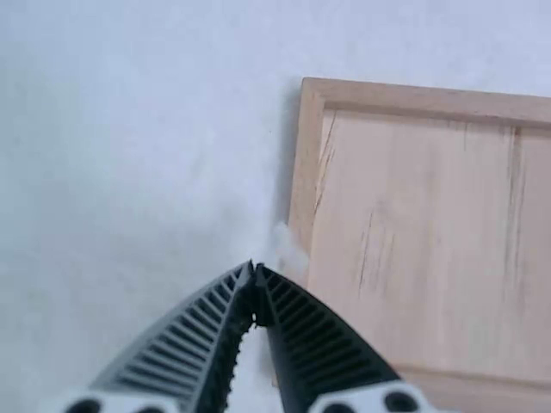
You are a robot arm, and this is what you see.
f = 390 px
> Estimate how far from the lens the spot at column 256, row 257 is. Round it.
roughly 16 cm
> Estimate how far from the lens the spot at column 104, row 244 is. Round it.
roughly 16 cm
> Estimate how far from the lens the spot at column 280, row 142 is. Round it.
roughly 17 cm
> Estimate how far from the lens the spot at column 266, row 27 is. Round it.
roughly 17 cm
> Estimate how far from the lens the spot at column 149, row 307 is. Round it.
roughly 16 cm
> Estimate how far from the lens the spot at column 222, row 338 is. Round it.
roughly 10 cm
